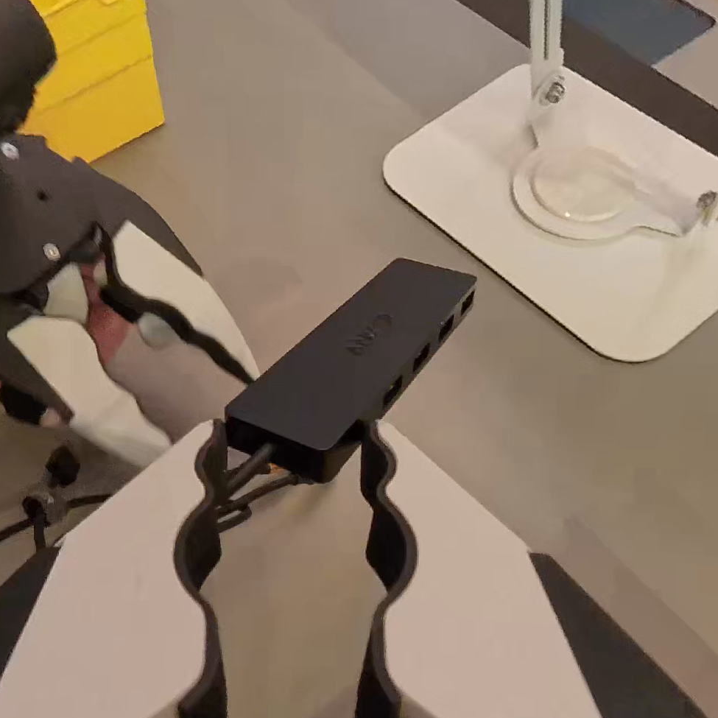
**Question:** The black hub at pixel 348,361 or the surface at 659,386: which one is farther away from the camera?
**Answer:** The surface at 659,386.

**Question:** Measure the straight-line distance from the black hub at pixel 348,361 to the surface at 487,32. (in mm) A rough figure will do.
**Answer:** I'd say 455 mm.

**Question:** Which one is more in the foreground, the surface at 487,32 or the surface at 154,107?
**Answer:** The surface at 154,107 sits closer.

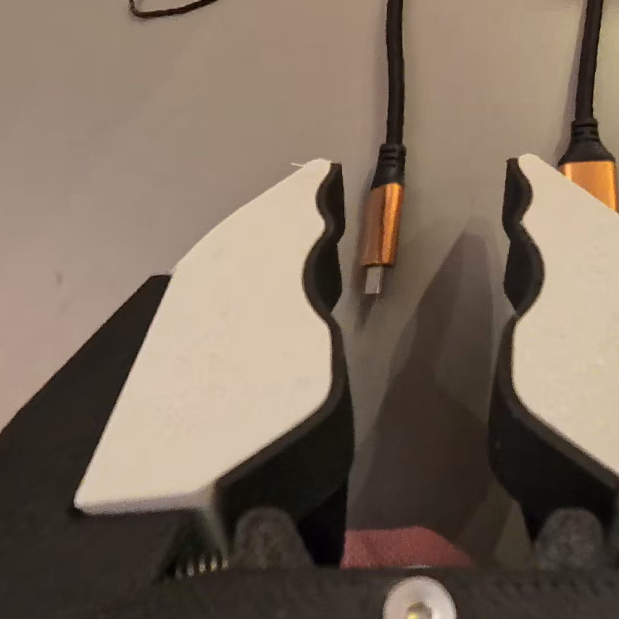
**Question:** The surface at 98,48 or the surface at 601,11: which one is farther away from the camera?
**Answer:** The surface at 98,48.

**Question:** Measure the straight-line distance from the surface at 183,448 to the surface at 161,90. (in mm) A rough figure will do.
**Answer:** I'd say 122 mm.

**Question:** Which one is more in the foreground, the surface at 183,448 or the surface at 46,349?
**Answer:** The surface at 183,448 sits closer.

